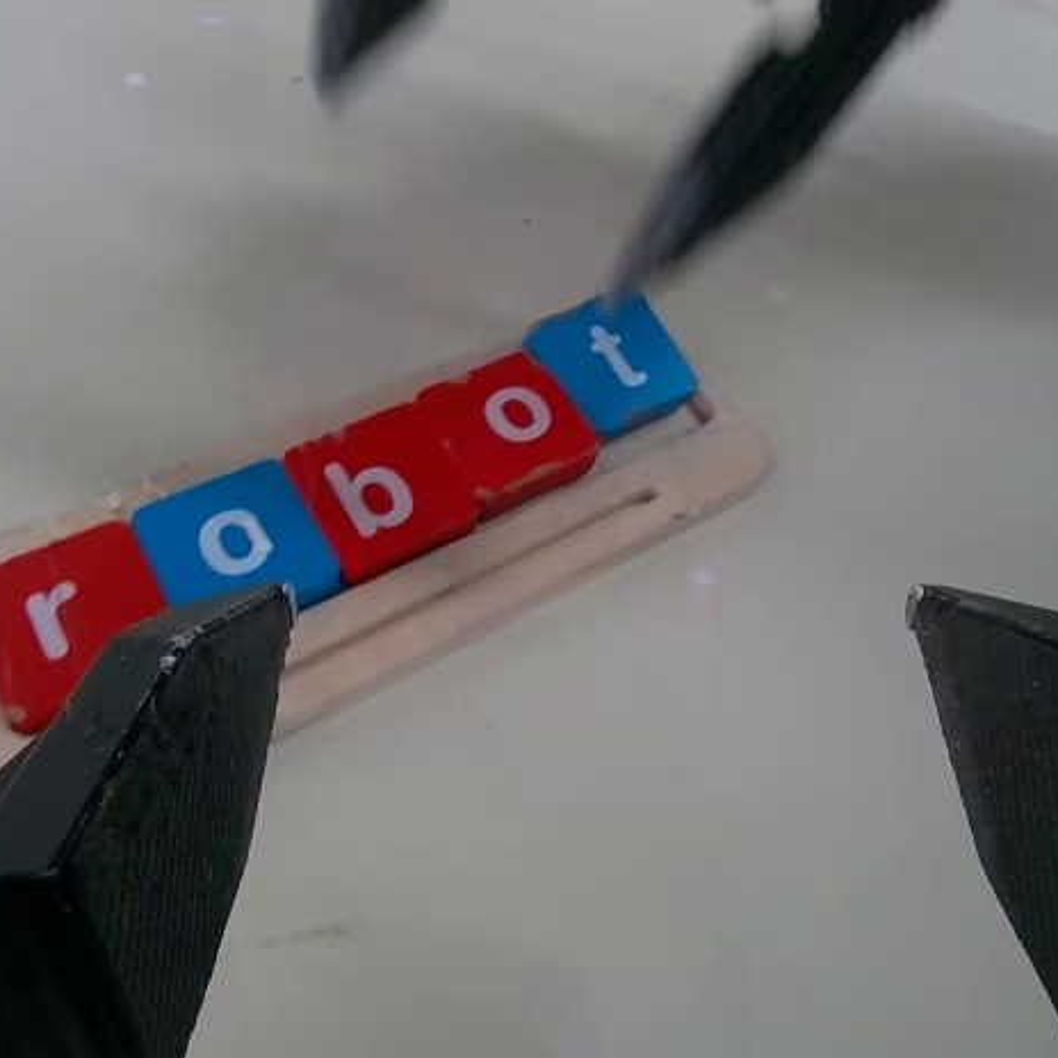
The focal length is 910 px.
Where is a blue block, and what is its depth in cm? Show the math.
Position in the image: (240, 530)
Edge pixels: (161, 580), (314, 522)
Size in the image = sqrt((314 - 161)^2 + (580 - 522)^2) = 164 px
True size: about 3.0 cm
Distance from the camera = focal length * true size / size in the image = 910 * 3.0 / 164 = 16.6 cm
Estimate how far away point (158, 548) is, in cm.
17.1
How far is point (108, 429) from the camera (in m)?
0.186
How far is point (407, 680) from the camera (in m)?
0.171
